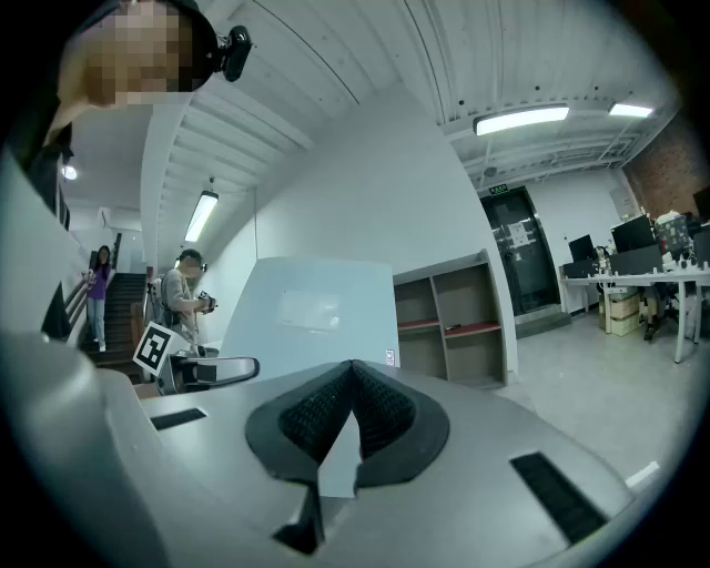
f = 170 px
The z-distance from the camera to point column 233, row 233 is 2137 mm.
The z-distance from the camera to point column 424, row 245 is 853 mm.
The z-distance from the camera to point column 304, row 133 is 1236 mm.
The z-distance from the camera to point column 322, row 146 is 1260 mm.
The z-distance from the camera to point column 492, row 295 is 635 mm.
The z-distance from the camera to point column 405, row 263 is 906 mm.
